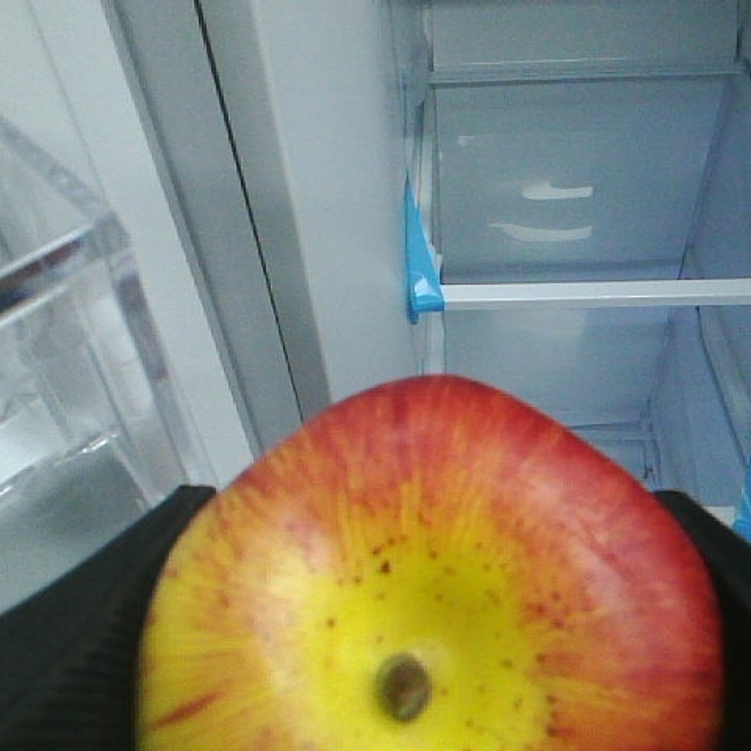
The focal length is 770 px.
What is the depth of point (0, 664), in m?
0.070
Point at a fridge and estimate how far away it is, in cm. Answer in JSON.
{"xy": [473, 222], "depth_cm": 85.5}
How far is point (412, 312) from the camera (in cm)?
50.2
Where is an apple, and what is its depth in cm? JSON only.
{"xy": [434, 574], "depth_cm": 8.5}
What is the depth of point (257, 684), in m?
0.079
